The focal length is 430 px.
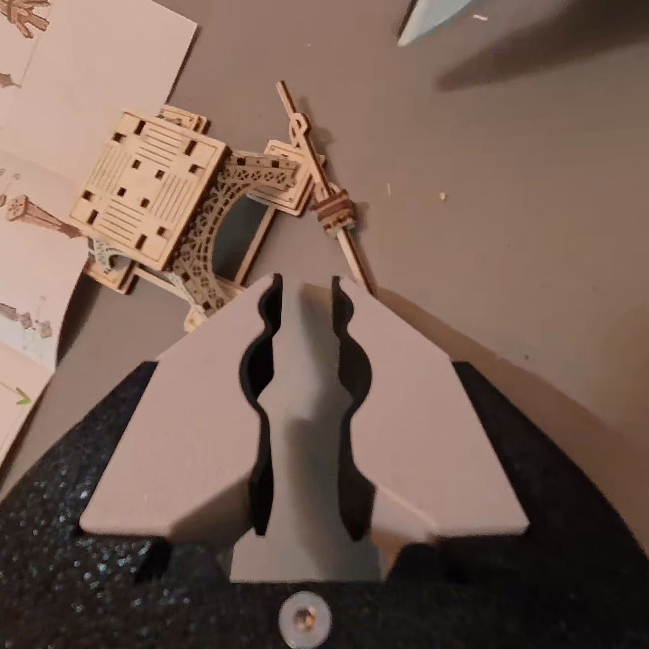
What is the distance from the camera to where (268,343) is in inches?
4.07

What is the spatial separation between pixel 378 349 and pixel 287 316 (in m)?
0.071

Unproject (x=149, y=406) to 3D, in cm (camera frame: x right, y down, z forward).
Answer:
(-3.5, 1.6, 8.3)

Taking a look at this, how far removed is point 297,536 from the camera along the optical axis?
153 millimetres

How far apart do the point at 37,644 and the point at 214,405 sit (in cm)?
4.2

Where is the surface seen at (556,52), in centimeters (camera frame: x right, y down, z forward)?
(7.8, -9.3, 15.1)

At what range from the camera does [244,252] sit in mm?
173

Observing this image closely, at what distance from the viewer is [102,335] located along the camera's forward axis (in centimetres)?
18.6

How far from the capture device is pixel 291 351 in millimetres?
163

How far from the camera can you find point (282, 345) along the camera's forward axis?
0.164 meters

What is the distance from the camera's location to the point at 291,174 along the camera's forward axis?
162mm

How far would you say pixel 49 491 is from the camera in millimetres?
66

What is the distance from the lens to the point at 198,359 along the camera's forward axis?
96mm

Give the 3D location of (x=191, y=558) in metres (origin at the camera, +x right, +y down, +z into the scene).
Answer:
(-0.019, 0.032, 0.058)
